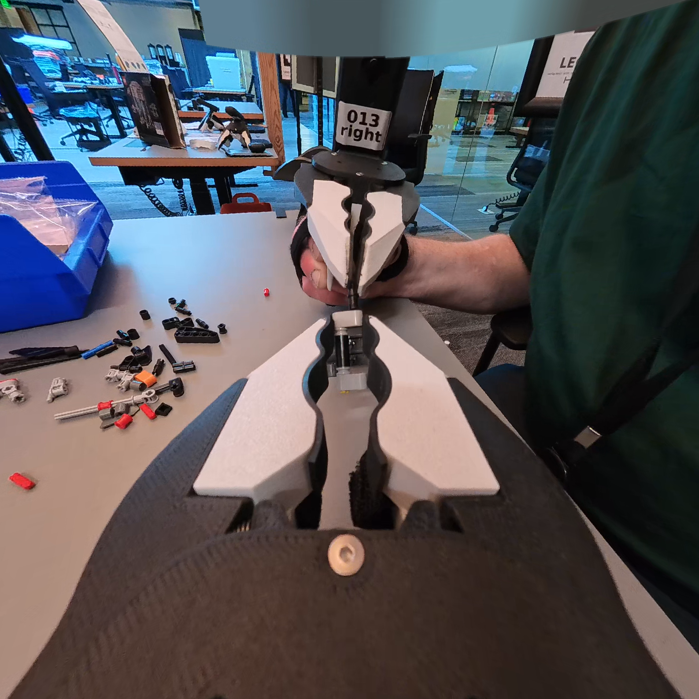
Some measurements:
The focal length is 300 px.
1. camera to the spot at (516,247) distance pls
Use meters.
Depth: 0.358 m.
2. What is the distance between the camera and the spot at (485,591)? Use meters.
About 0.045 m from the camera.
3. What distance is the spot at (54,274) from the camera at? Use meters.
Close to 0.257 m.
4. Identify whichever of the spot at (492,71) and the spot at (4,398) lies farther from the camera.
The spot at (492,71) is deeper.
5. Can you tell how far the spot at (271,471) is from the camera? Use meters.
0.066 m or so.
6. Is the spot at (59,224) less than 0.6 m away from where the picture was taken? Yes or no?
Yes
